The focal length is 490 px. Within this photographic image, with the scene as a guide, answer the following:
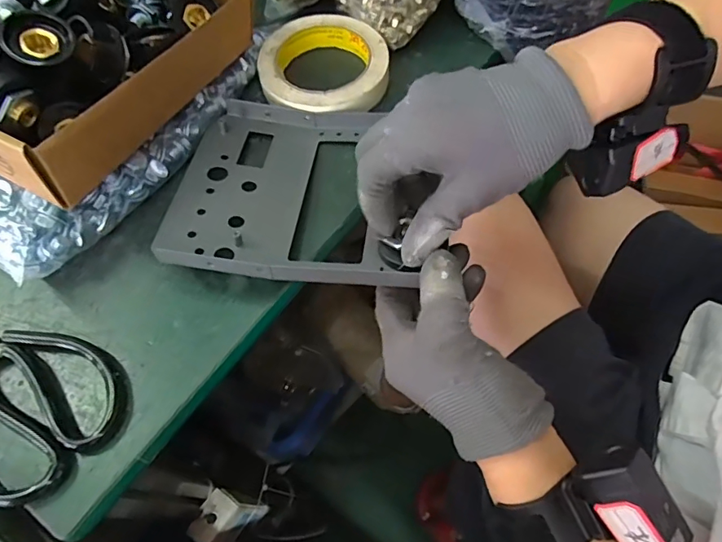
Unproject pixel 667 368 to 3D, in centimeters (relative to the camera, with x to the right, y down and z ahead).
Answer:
(27.4, 8.7, 42.6)

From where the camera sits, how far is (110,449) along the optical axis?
0.29 m

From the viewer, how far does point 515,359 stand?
371 mm

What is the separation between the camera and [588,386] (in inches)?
14.27

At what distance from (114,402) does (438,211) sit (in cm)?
22.5

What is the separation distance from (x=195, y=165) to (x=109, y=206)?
2.57 inches

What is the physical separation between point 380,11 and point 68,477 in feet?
1.32

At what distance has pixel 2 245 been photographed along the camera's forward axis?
1.011ft

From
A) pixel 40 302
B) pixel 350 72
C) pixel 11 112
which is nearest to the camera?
pixel 11 112

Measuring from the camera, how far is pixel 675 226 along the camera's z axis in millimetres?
543

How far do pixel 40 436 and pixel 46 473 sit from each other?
0.074 ft

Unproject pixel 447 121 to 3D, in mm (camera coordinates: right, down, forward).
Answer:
(42, -72, 237)

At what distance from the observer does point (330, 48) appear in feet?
1.41

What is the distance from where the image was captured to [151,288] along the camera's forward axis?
333 millimetres

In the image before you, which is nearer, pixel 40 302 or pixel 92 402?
pixel 92 402

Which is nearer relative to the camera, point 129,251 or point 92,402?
point 92,402

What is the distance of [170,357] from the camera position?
0.31 metres

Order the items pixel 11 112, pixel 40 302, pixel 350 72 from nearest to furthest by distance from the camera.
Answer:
pixel 11 112 < pixel 40 302 < pixel 350 72

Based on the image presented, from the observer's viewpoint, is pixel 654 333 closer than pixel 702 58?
No

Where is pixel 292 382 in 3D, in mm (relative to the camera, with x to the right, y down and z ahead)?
(-104, 170, 737)

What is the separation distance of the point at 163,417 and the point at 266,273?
0.350 ft

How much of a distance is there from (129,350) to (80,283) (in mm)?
64

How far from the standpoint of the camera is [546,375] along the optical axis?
36.4 centimetres
